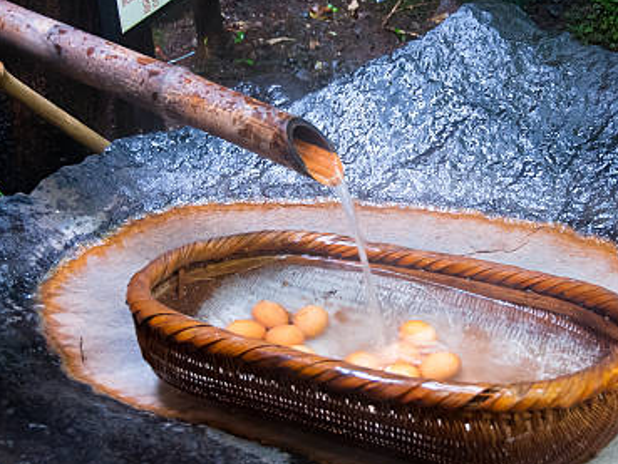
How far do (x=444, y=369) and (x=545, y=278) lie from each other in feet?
1.00

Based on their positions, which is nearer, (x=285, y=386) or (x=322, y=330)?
(x=285, y=386)

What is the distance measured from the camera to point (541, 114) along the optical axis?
2.77 m

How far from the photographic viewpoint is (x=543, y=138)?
2722 mm

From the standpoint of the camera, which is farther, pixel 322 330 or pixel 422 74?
pixel 422 74

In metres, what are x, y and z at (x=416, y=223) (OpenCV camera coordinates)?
(0.31, -0.02, 2.62)

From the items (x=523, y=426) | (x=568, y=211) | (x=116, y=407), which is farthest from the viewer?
(x=568, y=211)

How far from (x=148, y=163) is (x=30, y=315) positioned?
28.2 inches

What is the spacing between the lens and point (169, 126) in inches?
172

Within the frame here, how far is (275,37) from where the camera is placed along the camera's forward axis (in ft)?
16.3

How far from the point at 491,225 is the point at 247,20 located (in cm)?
287

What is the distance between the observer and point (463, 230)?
8.45 feet

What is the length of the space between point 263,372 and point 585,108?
1.49 meters

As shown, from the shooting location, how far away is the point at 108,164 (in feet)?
9.07

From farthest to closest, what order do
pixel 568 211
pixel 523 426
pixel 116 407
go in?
pixel 568 211, pixel 116 407, pixel 523 426

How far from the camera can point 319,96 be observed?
2.98 meters

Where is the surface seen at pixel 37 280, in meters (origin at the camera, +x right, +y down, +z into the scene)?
(-0.68, 0.12, 2.37)

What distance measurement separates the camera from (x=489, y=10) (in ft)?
10.0

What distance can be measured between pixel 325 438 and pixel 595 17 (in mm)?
3402

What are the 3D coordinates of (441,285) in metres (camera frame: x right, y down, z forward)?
(0.31, 0.13, 2.14)

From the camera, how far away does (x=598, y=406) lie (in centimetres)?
164

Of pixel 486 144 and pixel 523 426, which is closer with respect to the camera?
pixel 523 426

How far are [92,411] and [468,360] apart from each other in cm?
79
